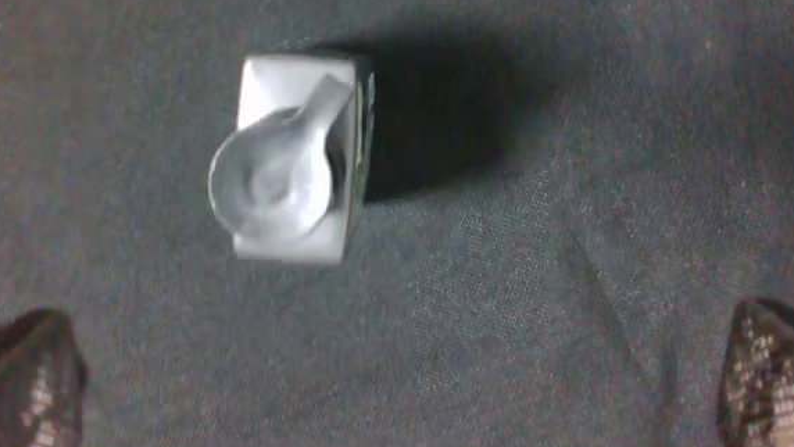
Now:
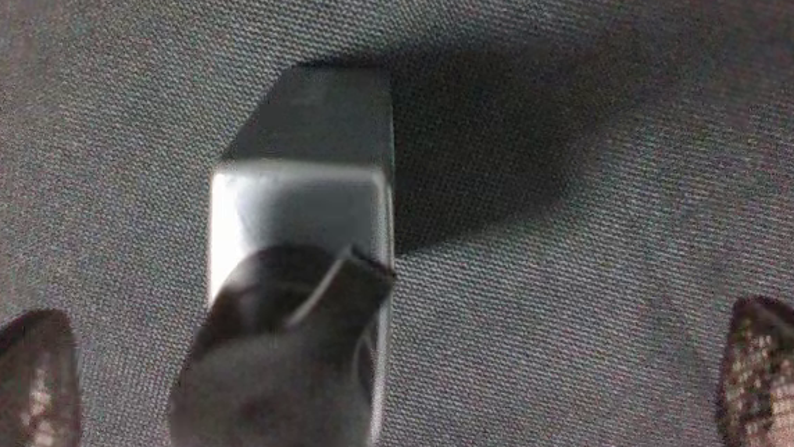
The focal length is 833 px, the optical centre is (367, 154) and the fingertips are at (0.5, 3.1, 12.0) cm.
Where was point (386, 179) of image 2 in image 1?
[357, 72]
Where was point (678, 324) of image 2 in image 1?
[588, 267]
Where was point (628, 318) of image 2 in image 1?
[549, 261]
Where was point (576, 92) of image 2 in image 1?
[510, 76]
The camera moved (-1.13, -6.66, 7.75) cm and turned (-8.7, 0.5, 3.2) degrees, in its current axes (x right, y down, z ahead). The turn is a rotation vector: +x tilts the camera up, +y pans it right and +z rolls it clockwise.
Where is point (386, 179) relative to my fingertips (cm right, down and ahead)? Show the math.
In image 1: (357, 72)
Lens distortion: small
Corrected for the turn = (357, 72) rotated by (8.7, -0.5, -3.2) degrees = (341, -58)
Shift in y = -58 - 179 = -237 px
Pixels from centre = -58 - 154 = -212 px
Depth = (focal length * move down - pixels from centre * move ahead) / shift = (833 * (-6.66) - (-212) * 7.75) / (-237) = (-5547.78 - (-1643)) / (-237) = -3904.78 / (-237) = 16.5 cm
Right of the camera = (x - centre x) * depth / focal length = (386 - 367) * 16.5 / 833 = 0.4 cm
Down from the camera = (y - centre y) * depth / focal length = (179 - 154) * 16.5 / 833 = 0.5 cm
From the fingertips = (right, down, depth) - fingertips = (0.4, 0.5, 16.5) - (0.5, 3.1, 12.0) = (-0.1, -2.6, 4.5) cm
Between the fingers? no
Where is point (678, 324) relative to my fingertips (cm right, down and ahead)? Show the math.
In image 1: (588, 267)
Lens distortion: small
Corrected for the turn = (588, 267) rotated by (8.7, -0.5, -3.2) degrees = (581, 128)
Shift in y = 128 - 324 = -196 px
Pixels from centre = 128 - 154 = -26 px
Depth = (focal length * move down - pixels from centre * move ahead) / shift = (833 * (-6.66) - (-26) * 7.75) / (-196) = (-5547.78 - (-201.5)) / (-196) = -5346.28 / (-196) = 27.3 cm
Right of the camera = (x - centre x) * depth / focal length = (678 - 367) * 27.3 / 833 = 10.2 cm
Down from the camera = (y - centre y) * depth / focal length = (324 - 154) * 27.3 / 833 = 5.6 cm
From the fingertips = (right, down, depth) - fingertips = (10.2, 5.6, 27.3) - (0.5, 3.1, 12.0) = (9.7, 2.5, 15.3) cm
Between the fingers? no
